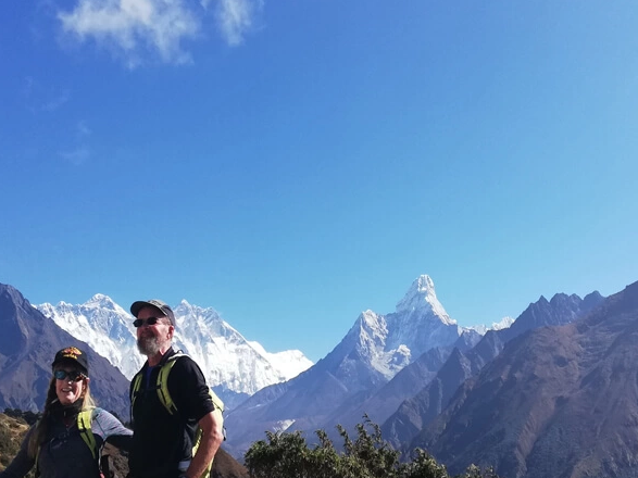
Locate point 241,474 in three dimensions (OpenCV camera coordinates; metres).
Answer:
(-8.94, 27.48, 68.61)

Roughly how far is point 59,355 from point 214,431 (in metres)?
1.74

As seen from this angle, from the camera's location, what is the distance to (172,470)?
4383 millimetres

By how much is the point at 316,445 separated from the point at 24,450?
15.4 meters

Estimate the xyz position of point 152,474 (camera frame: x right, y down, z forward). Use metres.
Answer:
(-1.24, 1.76, 4.42)

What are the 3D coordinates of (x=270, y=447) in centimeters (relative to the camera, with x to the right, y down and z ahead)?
(-148, 637, 1796)

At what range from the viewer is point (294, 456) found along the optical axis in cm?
1733

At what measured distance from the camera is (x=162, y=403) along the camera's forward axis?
455 centimetres

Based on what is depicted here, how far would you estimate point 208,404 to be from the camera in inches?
176

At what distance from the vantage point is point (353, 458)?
759 inches

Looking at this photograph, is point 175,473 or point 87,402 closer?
point 175,473

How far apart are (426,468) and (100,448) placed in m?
21.7

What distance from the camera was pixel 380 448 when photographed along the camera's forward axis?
84.8 ft

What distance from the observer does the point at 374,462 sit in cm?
2369

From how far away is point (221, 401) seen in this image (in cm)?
477

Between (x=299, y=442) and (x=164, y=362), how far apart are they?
14.2 m

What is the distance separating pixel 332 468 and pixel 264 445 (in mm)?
2257

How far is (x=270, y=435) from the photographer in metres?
18.9

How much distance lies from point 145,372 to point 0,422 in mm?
45842
